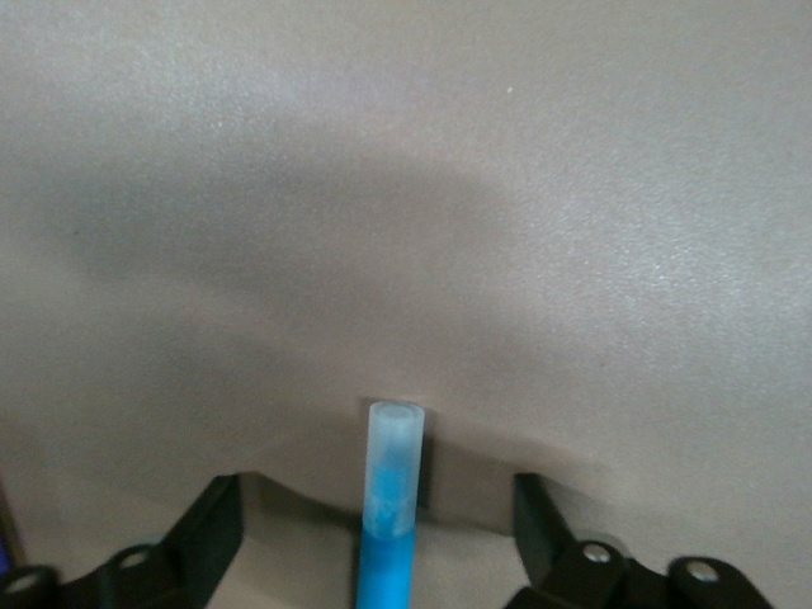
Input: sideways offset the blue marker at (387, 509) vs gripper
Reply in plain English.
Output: Maybe 5 mm to the right.
